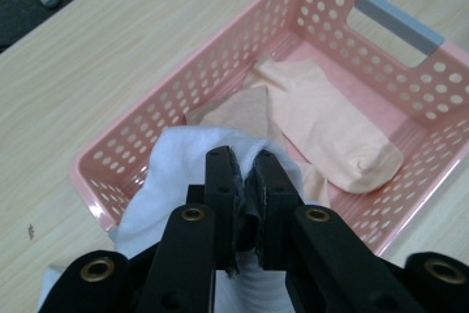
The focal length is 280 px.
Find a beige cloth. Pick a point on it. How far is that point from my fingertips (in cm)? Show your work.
Where the fingertips would meet: pixel (237, 175), depth: about 11.4 cm
Beige cloth: pixel (336, 138), depth: about 29.3 cm
Forward = object depth - fingertip depth = 29.3 - 11.4 = 17.9 cm
Right of the fingertips: about 11.8 cm
Down from the fingertips: about -2.6 cm
Total distance = sqrt(forward^2 + right^2 + down^2) = sqrt(17.9^2 + 11.8^2 + (-2.6)^2) = 21.6 cm
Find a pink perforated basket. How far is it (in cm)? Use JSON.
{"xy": [424, 101], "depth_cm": 27.2}
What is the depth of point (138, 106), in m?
0.236
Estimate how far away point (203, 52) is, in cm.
25.1
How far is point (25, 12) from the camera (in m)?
1.228
